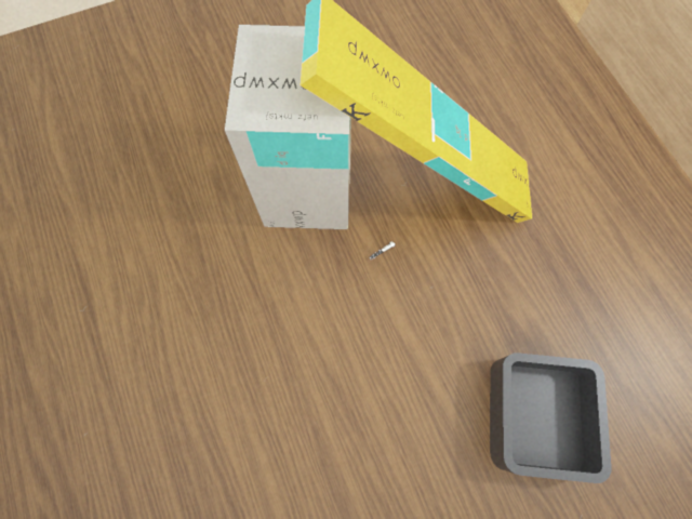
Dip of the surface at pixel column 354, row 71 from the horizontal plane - 45°
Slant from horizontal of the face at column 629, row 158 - 0°
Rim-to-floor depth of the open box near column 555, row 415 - 0.024 metres
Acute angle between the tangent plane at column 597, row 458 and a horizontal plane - 88°
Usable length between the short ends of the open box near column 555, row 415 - 0.062 metres
